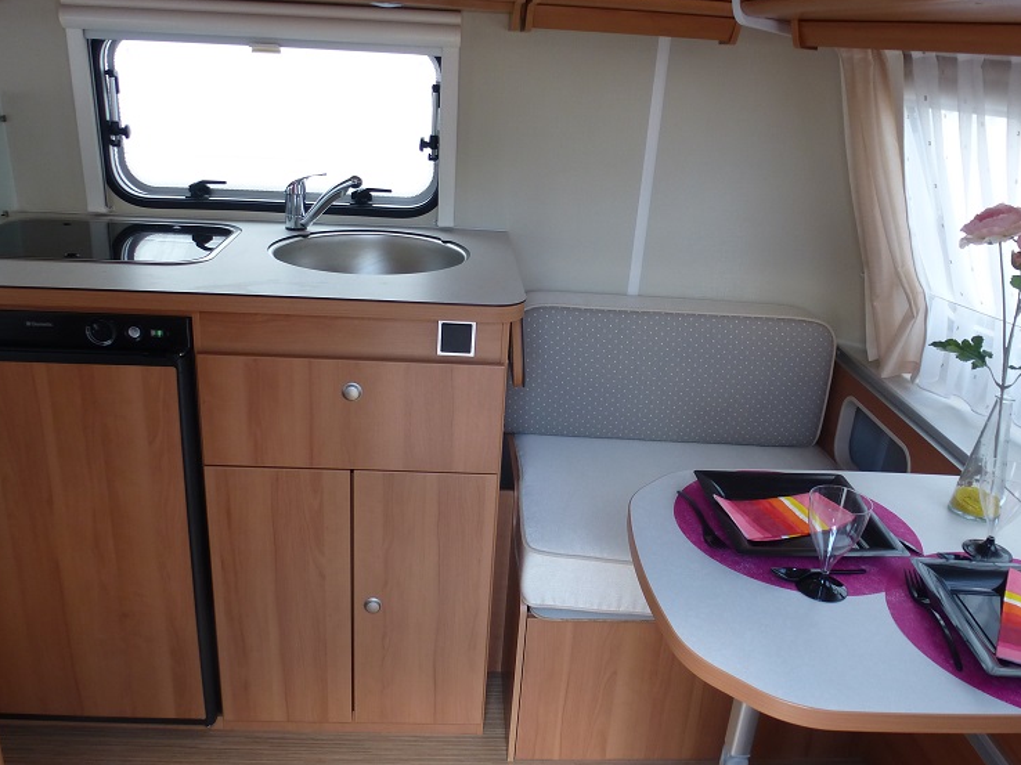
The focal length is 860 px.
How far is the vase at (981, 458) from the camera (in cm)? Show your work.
Opposite edges: (1010, 398), (964, 518)
Real size ≈ 17.8 cm
Apparent size = √((1010 − 964)² + (518 − 398)²) = 129 px
Distance = focal length × real size ÷ apparent size = 860 × 17.8 ÷ 129 = 118.7 cm
